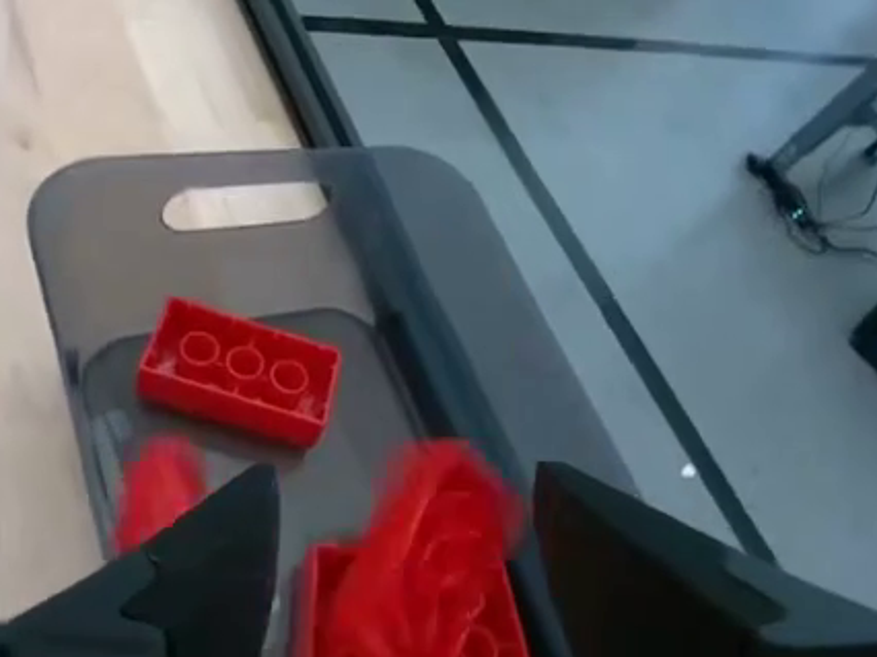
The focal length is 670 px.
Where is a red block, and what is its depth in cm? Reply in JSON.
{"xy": [229, 369], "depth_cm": 21.4}
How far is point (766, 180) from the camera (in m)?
2.044
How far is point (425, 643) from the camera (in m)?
0.188
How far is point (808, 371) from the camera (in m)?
1.695
